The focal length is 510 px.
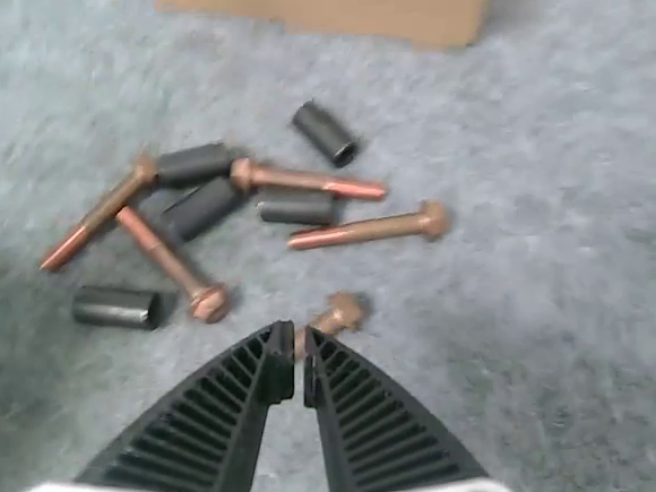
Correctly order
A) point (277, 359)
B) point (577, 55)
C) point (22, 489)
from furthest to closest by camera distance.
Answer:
point (577, 55), point (22, 489), point (277, 359)

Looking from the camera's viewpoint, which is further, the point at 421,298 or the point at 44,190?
the point at 44,190

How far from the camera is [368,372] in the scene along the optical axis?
0.111 metres

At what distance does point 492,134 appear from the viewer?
271mm

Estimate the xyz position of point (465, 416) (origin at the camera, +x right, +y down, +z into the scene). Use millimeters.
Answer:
(60, 74, 221)

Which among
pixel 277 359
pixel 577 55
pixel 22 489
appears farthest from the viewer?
pixel 577 55

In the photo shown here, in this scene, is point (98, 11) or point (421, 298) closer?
point (421, 298)

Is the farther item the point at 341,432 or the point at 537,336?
the point at 537,336

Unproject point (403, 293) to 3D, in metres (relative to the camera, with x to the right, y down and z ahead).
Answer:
(0.036, 0.023, 0.241)

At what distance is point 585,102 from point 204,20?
0.222 m

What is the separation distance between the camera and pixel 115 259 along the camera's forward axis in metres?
0.250

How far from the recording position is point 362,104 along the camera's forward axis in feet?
0.921

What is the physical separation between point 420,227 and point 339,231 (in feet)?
0.127

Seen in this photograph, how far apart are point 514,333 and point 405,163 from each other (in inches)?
3.94

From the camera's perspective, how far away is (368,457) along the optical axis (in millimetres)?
87

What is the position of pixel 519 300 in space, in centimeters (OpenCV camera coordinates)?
(9.0, 2.5, 23.8)

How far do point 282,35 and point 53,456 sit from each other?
0.245 metres

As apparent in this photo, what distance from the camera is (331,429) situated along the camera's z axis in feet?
0.314

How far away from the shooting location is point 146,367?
23.2cm

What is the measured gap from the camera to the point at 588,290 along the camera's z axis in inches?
9.41

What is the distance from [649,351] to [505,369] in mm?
66

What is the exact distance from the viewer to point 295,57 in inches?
11.56

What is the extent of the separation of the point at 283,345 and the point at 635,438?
0.182 metres
